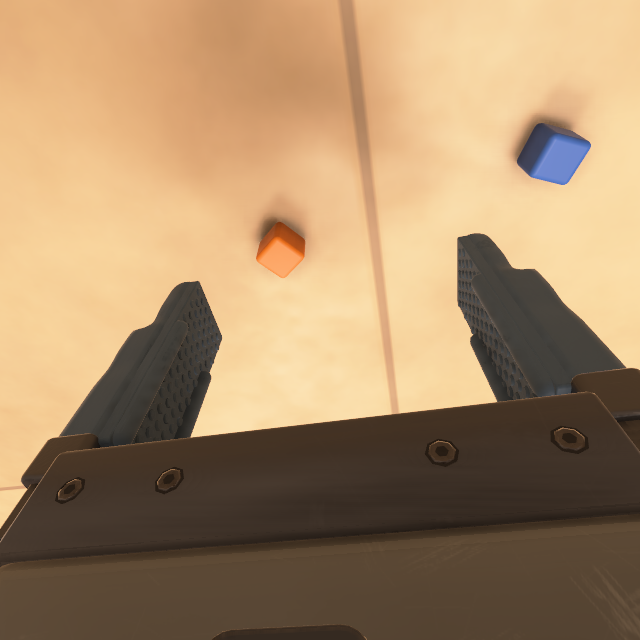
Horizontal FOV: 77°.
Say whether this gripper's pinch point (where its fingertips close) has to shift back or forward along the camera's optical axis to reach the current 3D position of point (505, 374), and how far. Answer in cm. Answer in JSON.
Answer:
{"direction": "back", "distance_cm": 4.7}

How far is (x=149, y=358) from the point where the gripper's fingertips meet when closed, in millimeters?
69

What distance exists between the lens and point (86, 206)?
23.5 cm

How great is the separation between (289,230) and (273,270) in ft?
0.08

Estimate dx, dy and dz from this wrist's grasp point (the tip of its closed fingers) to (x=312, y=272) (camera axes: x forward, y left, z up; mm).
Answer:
(110, 9, 20)

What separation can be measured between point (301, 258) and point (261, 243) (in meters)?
0.03

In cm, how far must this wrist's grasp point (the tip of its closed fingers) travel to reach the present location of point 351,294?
12.3

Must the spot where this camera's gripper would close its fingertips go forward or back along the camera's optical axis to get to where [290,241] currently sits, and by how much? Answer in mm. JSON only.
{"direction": "forward", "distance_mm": 77}

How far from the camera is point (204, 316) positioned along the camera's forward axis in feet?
0.50

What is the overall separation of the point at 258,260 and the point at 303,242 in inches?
1.17

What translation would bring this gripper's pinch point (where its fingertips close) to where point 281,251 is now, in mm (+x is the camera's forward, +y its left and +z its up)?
(75, 26, 28)

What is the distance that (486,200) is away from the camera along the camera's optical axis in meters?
0.23

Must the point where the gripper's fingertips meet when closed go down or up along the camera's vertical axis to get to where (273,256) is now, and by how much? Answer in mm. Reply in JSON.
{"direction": "up", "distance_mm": 26}

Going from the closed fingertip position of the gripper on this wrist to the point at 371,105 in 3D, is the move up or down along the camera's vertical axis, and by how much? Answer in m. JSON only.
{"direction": "up", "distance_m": 0.096}

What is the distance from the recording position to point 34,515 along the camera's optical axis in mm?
64

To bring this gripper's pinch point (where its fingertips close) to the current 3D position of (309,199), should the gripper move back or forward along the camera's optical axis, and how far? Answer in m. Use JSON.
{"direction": "forward", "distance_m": 0.077}

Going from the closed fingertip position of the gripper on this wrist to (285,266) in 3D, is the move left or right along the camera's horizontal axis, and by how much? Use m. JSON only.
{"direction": "left", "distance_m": 0.024}

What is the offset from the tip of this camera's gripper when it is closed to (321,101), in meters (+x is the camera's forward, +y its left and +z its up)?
(0.044, 0.003, 0.097)

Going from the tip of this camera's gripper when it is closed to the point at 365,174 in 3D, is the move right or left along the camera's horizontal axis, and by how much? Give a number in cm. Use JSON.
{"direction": "right", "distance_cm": 2.2}

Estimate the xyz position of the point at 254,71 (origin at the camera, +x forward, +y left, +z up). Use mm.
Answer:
(190, 31, 118)
